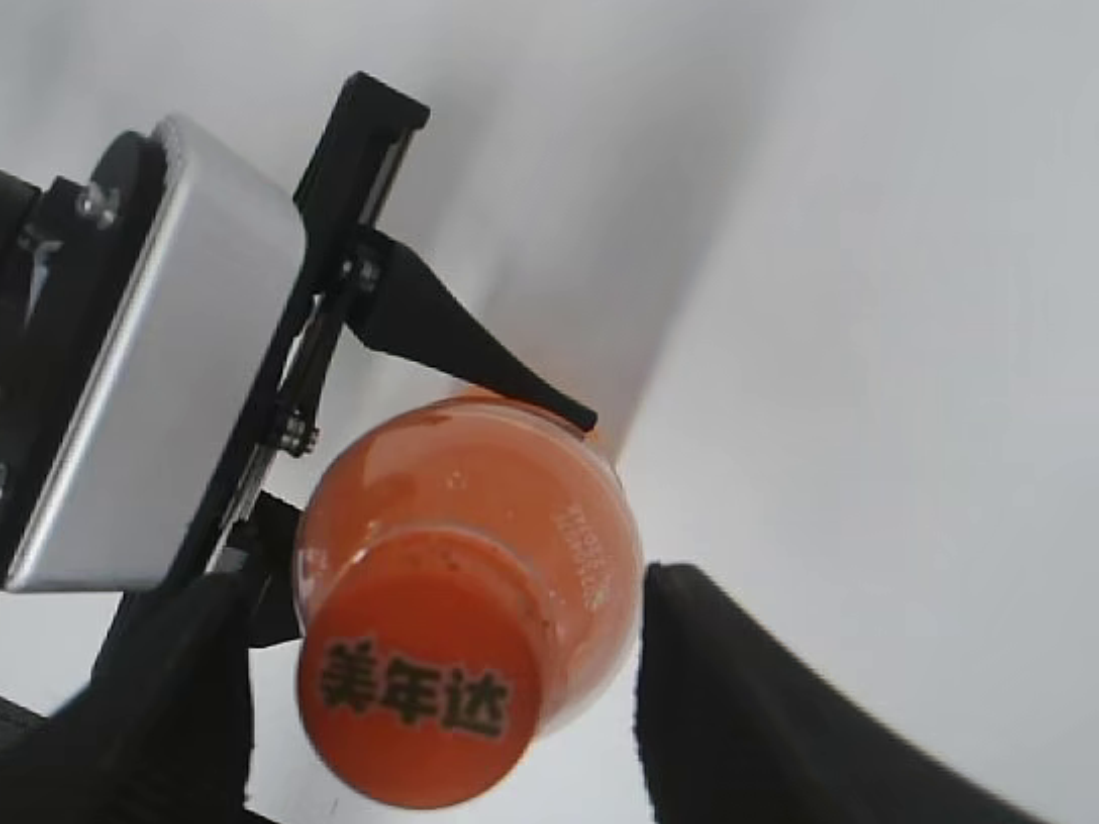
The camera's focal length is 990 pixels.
Q1. Does the cap at (419, 657) measure less than 50 millimeters in width? Reply YES or NO.
A1. YES.

Q2. Which 3D move takes the bottle at (467, 546) to the cap at (419, 657), stated as camera left/right, up/down and forward/back distances? In mm, please.
A2. Left 6 millimeters, down 12 millimeters, back 7 millimeters.

